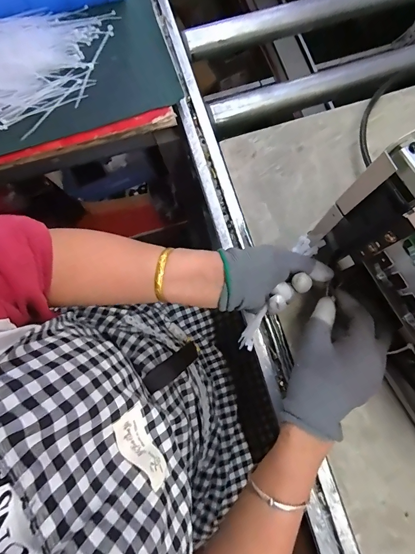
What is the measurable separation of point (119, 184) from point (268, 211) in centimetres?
46.2

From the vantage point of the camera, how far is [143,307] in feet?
1.77

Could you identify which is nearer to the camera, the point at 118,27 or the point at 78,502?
the point at 78,502

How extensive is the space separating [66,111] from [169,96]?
14.7 cm

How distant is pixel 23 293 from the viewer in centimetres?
30.3

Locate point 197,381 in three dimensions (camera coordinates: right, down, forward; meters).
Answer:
(-0.010, 0.142, 0.466)

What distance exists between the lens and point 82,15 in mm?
469

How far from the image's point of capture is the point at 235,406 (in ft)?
1.85

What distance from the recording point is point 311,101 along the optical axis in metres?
0.49

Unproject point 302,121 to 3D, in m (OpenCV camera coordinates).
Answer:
(0.144, -0.234, 0.442)

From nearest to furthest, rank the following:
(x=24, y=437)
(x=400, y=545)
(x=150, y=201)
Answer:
1. (x=24, y=437)
2. (x=400, y=545)
3. (x=150, y=201)

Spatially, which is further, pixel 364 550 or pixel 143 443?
pixel 364 550

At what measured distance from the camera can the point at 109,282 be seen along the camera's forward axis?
0.34m

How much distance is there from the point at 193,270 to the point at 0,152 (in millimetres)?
327

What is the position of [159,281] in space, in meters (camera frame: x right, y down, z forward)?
(-0.046, 0.002, 0.336)

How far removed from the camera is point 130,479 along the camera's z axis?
0.27m

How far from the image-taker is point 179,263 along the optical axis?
0.34 m

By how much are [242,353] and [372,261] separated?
370 millimetres

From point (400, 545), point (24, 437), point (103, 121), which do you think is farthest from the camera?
point (103, 121)

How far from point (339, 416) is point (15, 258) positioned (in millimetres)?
340

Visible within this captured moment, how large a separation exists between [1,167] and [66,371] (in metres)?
0.34

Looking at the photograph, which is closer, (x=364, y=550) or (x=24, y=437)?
(x=24, y=437)

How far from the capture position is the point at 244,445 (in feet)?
1.82
